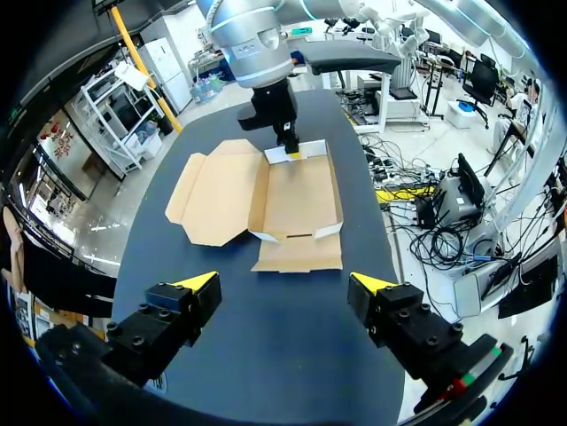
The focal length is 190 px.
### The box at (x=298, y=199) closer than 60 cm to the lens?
Yes

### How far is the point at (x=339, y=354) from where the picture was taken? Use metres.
Roughly 0.199 m.

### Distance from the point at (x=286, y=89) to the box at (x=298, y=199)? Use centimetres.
That's roughly 20.1 cm.

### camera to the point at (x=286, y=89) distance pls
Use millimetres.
It's 253 mm away.

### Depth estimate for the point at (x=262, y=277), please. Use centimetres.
I'd say 29.2 cm.

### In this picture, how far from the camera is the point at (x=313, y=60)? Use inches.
About 37.4 in.

